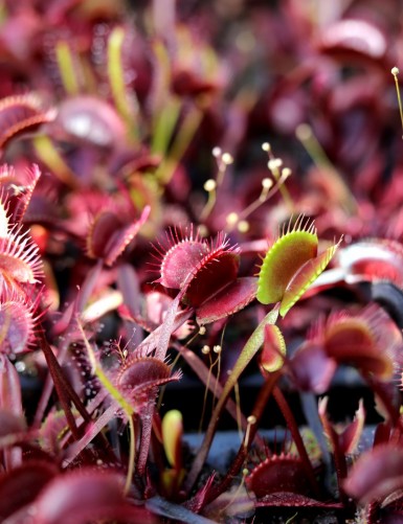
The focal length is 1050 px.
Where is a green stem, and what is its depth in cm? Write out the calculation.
Position in the image: (67, 68)
Endpoints: (61, 41), (72, 95)
Size in pixels = √((72 - 61)² + (95 - 41)²) = 55 px
Real size ≈ 1.8 cm
Depth = focal length · real size / size in pixels = 1050 · 1.8 / 55 = 34.4 cm
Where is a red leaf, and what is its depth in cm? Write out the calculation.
Position in the image: (227, 300)
Endpoints: (197, 320), (256, 281)
Size in pixels = √((256 - 197)² + (320 - 281)²) = 71 px
Real size ≈ 1.6 cm
Depth = focal length · real size / size in pixels = 1050 · 1.6 / 71 = 23.7 cm
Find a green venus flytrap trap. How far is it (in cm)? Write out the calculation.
Position in the image: (292, 265)
Endpoints: (268, 303), (314, 225)
Size in pixels = √((314 - 268)² + (303 - 225)²) = 91 px
Real size ≈ 2.0 cm
Depth = focal length · real size / size in pixels = 1050 · 2.0 / 91 = 23.1 cm
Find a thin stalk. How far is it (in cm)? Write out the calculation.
Position in the image: (226, 393)
Endpoints: (184, 487), (278, 303)
Size in pixels = √((278 - 184)² + (487 - 303)²) = 207 px
Real size ≈ 4.7 cm
Depth = focal length · real size / size in pixels = 1050 · 4.7 / 207 = 23.8 cm
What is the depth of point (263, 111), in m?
0.36
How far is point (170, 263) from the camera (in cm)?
23.7
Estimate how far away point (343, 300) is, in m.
0.31
